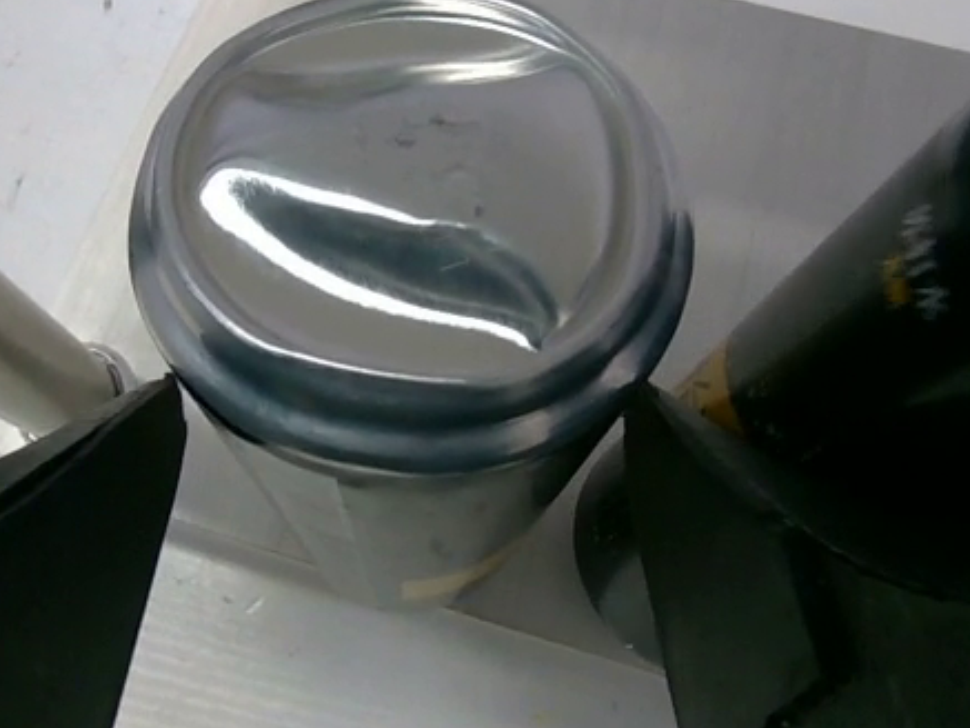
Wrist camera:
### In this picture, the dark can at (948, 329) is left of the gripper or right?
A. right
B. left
A

